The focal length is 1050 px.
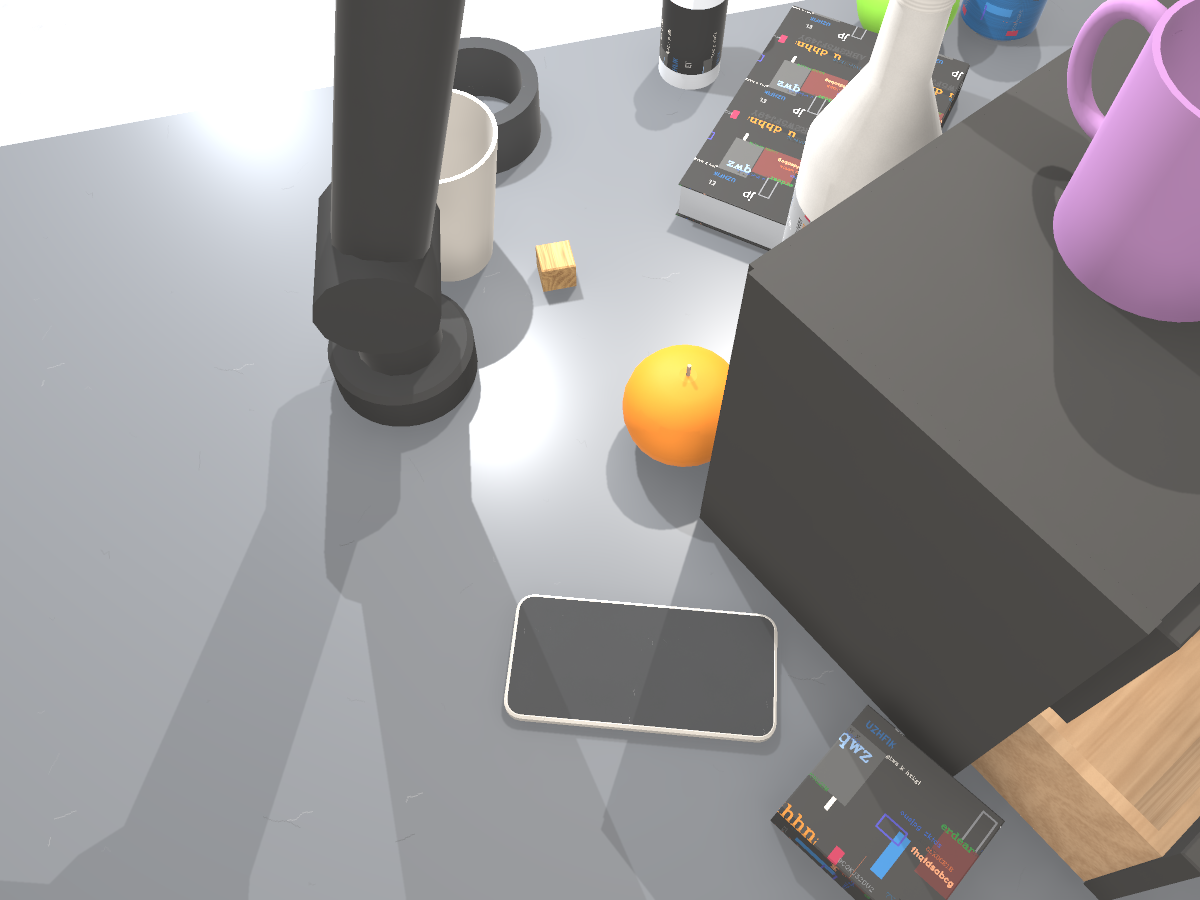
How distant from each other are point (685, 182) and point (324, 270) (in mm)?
295

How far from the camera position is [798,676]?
2.042 feet

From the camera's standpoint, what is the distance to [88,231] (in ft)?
2.581

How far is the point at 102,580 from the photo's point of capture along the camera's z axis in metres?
0.651

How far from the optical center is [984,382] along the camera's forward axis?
0.430 meters

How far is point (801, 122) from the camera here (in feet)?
2.617

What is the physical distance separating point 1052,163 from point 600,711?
0.371 meters

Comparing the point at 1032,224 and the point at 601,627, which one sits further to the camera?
the point at 601,627

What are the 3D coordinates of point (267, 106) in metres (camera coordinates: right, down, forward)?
(-0.269, -0.278, 0.851)

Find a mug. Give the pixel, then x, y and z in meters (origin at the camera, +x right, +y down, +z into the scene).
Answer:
(1138, 167), at (0.206, -0.108, 0.402)

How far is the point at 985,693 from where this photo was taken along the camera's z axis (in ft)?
1.640

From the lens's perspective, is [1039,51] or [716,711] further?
[1039,51]

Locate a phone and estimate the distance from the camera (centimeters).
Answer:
[643,668], 61.6 centimeters

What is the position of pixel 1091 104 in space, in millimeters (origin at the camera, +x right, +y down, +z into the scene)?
(218, -153, 467)

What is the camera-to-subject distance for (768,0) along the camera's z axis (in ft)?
7.655

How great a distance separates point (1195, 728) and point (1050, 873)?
0.398 ft

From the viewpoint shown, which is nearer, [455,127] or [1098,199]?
[1098,199]

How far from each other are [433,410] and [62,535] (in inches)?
9.67

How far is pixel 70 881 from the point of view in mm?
566
